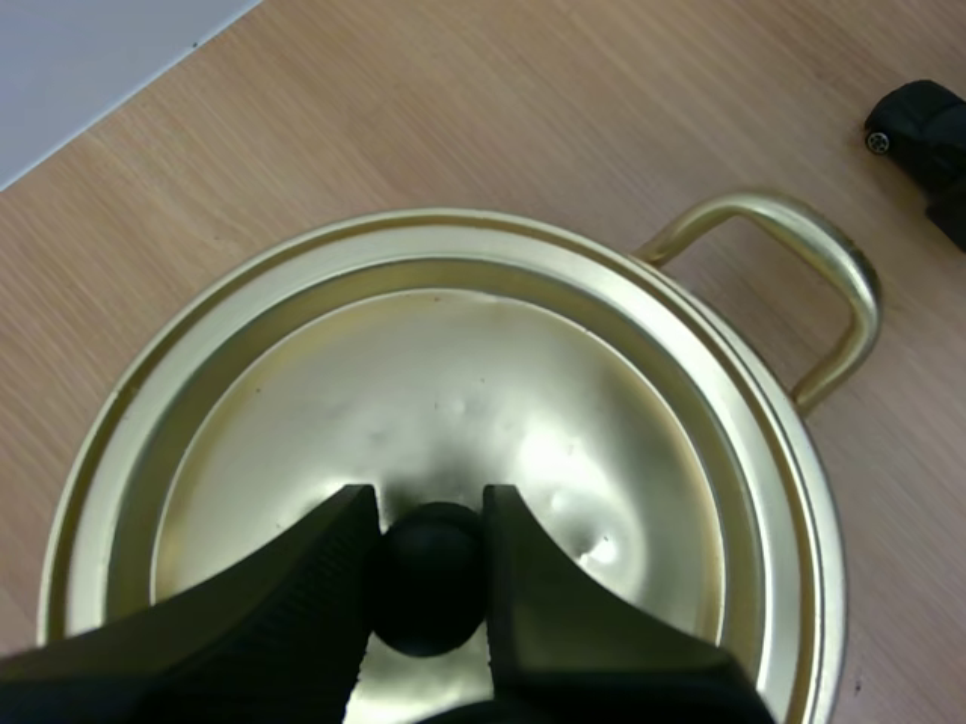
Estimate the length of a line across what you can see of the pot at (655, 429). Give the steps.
True size ≈ 17.1 cm
Opposite edges: (117, 386), (819, 461)
Size in pixels = √((819 − 117)² + (461 − 386)²) = 706 px
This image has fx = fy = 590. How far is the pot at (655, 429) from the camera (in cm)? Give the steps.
Depth = focal length × true size / size in pixels = 590 × 17.1 / 706 = 14.3 cm
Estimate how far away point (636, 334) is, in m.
0.145
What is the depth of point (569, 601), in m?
0.071
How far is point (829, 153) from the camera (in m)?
0.227
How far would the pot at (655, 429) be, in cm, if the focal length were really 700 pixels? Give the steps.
Depth = focal length × true size / size in pixels = 700 × 17.1 / 706 = 17.0 cm
